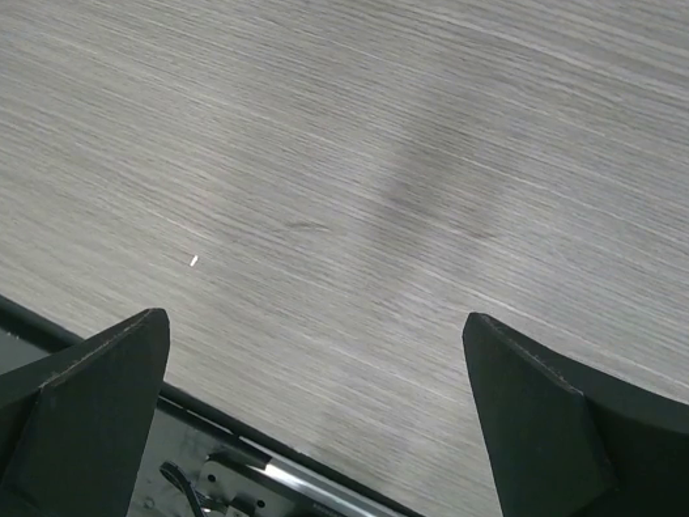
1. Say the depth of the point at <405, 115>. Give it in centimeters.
about 28.9 cm
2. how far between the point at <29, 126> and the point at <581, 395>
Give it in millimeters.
about 385 mm
